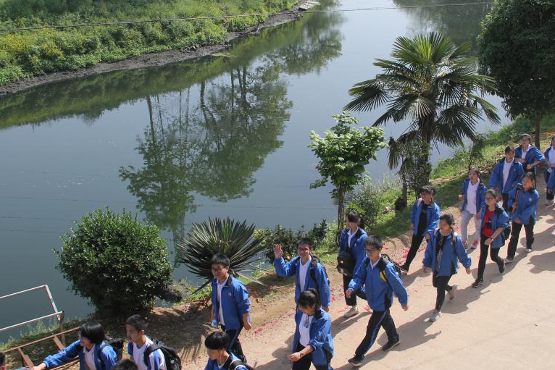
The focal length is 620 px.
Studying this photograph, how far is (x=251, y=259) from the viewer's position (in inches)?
352

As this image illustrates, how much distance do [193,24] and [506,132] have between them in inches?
828

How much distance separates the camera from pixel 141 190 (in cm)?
1665

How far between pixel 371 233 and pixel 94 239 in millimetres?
4239

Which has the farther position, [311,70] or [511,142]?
[311,70]

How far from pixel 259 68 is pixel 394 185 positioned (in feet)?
54.2

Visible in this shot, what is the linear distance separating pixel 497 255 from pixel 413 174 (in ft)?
11.9

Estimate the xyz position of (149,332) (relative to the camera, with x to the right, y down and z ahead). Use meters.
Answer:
(-1.57, 1.82, 7.83)

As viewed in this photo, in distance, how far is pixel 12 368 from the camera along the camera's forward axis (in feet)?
24.2

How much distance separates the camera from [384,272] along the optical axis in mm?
6036

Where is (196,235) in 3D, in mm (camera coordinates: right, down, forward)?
(-1092, 684, 8528)

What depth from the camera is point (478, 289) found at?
7637 millimetres

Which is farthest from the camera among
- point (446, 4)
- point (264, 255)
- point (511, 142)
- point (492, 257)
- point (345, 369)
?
point (446, 4)

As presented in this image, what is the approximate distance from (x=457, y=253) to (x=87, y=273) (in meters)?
4.42

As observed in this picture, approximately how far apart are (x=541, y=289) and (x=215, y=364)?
4.46 meters

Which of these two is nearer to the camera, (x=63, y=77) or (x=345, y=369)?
(x=345, y=369)

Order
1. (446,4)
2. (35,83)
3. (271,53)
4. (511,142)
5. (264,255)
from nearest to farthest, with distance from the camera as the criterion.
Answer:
(264,255)
(511,142)
(35,83)
(271,53)
(446,4)

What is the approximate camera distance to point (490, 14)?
470 inches

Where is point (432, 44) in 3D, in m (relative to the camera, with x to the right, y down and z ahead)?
(2.68, -2.44, 10.62)

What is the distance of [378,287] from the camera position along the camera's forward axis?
609 centimetres

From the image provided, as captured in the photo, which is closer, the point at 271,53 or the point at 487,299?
the point at 487,299

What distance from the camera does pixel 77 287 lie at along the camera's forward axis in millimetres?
8019

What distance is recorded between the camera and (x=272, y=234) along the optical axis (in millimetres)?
10311
